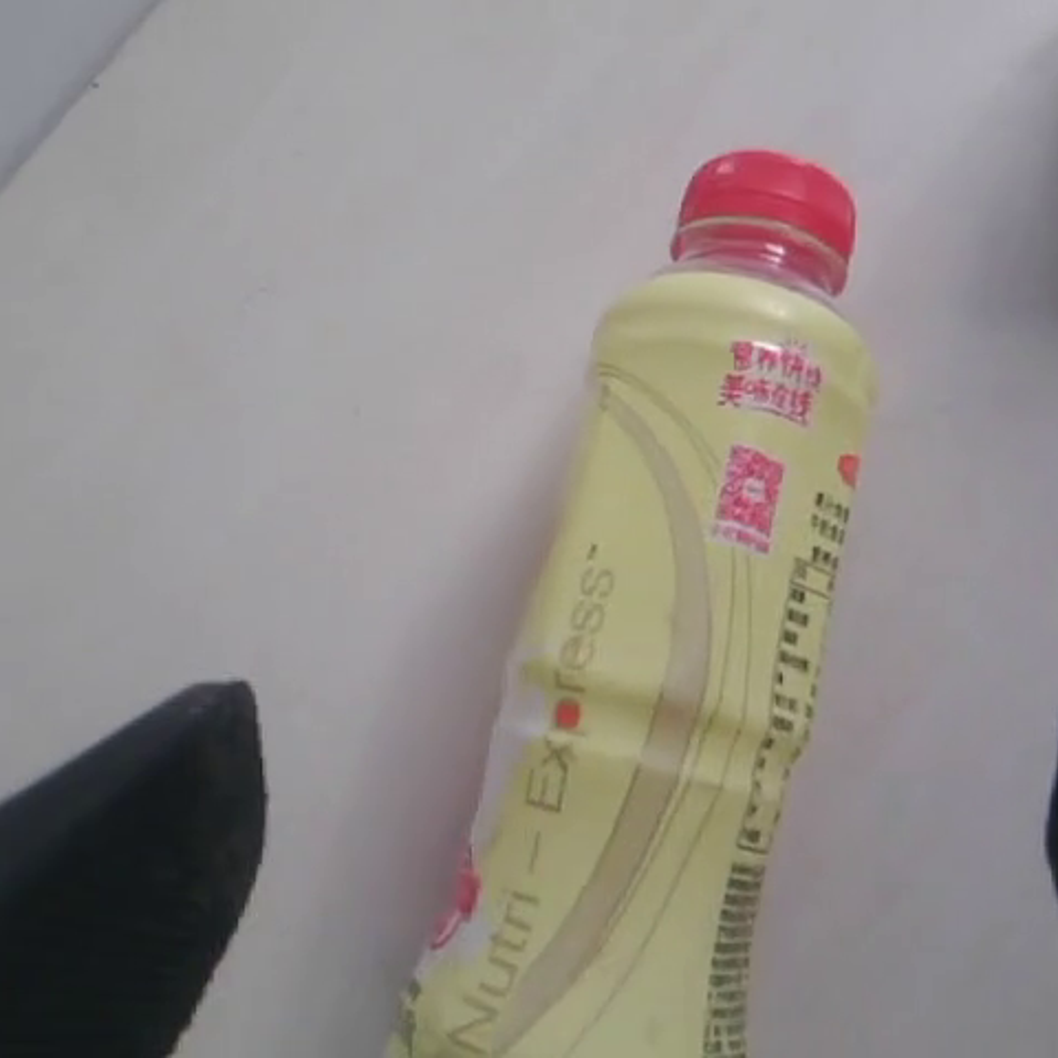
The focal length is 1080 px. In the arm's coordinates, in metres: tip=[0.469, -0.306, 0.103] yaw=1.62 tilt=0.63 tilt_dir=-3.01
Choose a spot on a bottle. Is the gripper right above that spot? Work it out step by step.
Bottle: pixel (655, 717)
Where the gripper would land: (693, 772)
Error right in the image ≈ -0.007 m
Error up in the image ≈ 0.009 m
Image right, in the arm's axes = (cos(yaw), sin(yaw)) = (cos(1.62), sin(1.62)) = (-0.049, 0.999)
Image up, in the arm's axes = (-sin(yaw), cos(yaw)) = (-0.999, -0.049)
Move = error right · image right + error up · image up = -0.007 · (-0.049, 0.999) + 0.009 · (-0.999, -0.049) = (-0.009, -0.007) m
Goal = tip + move = (0.469, -0.306) + (-0.009, -0.007) = (0.460, -0.313) m
Distance to move = √((-0.009)² + (-0.007)²) = 0.011 m
Lined up (within 0.02 m)? 0.011 < 0.02, so yes
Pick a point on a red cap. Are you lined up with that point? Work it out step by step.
Red cap: pixel (768, 186)
Where the gripper would land: (693, 772)
Error right in the image ≈ 0.016 m
Error up in the image ≈ 0.120 m
Image right, in the arm's axes = (cos(yaw), sin(yaw)) = (cos(1.62), sin(1.62)) = (-0.049, 0.999)
Image up, in the arm's axes = (-sin(yaw), cos(yaw)) = (-0.999, -0.049)
Move = error right · image right + error up · image up = 0.016 · (-0.049, 0.999) + 0.120 · (-0.999, -0.049) = (-0.121, 0.010) m
Goal = tip + move = (0.469, -0.306) + (-0.121, 0.010) = (0.348, -0.296) m
Distance to move = √((-0.121)² + 0.010²) = 0.121 m
Lined up (within 0.02 m)? 0.121 ≥ 0.02, so no
